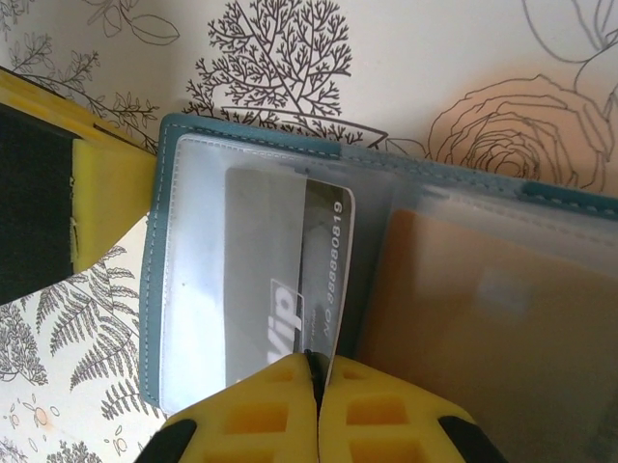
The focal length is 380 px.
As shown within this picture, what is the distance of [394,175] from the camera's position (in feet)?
0.286

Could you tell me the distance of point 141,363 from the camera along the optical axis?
0.138 m

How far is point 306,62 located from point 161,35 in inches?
2.03

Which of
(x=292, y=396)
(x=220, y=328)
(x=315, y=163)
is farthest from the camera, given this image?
(x=220, y=328)

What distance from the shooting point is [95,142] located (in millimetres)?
91

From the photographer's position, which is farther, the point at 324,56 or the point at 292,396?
the point at 324,56

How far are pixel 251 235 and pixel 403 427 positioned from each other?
0.204ft

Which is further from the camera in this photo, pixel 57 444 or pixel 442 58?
pixel 57 444

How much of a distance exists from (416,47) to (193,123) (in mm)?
65

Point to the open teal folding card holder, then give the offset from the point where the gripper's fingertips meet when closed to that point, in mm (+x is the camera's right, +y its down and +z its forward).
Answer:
[155, 288], offset (-55, -16, 36)

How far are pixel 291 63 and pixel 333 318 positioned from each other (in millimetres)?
67

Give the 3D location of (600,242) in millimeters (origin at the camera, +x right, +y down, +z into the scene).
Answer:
(53, 2, 69)

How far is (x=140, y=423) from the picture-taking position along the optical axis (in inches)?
5.97

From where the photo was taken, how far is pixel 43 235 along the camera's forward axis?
0.286 ft

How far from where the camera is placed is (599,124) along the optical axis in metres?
0.074

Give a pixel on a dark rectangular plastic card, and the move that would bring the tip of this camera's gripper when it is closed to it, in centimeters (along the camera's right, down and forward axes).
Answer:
(326,260), offset (0.2, -2.9, -0.8)

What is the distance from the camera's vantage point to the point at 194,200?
11.4 cm

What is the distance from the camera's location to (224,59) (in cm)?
10.8

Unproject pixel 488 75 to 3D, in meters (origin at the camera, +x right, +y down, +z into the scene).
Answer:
(0.038, -0.034, 0.081)
